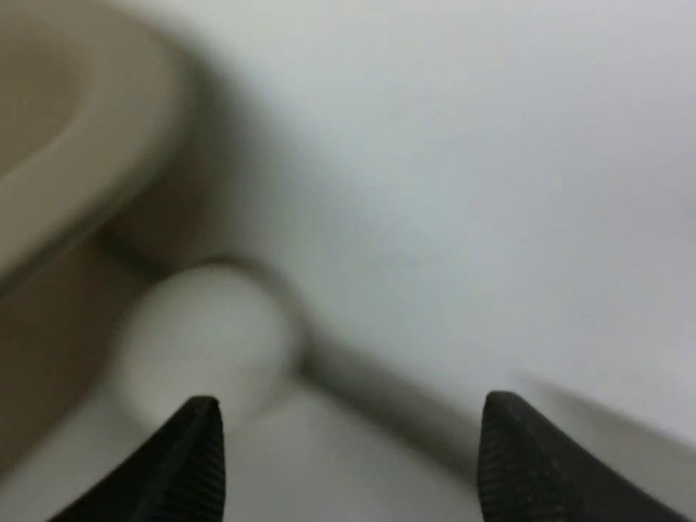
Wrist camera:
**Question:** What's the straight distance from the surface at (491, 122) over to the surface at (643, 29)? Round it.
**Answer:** My estimate is 3 cm.

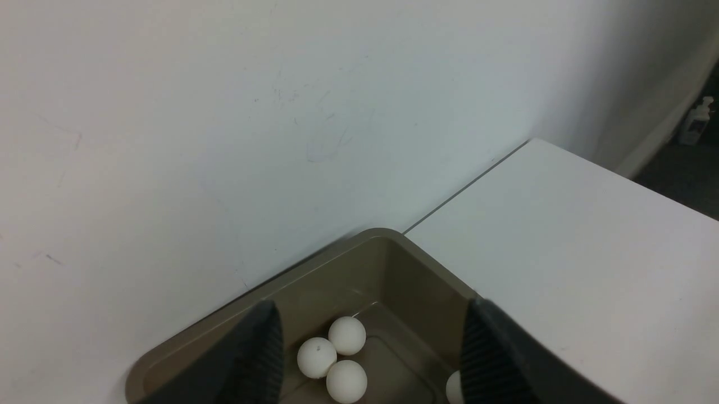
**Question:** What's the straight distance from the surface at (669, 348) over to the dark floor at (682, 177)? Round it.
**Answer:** My estimate is 186 cm.

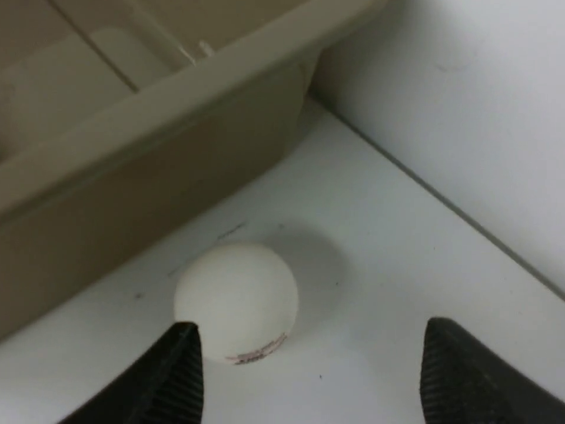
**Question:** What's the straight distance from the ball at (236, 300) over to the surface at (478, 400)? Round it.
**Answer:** My estimate is 9 cm.

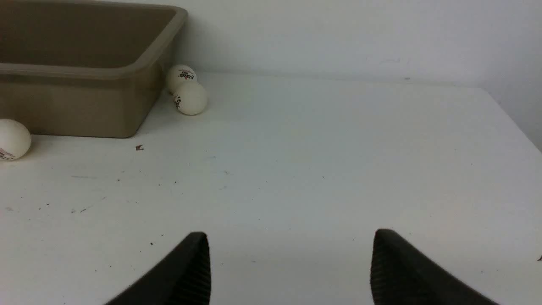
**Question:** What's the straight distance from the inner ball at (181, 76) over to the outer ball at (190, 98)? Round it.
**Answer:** My estimate is 5 cm.

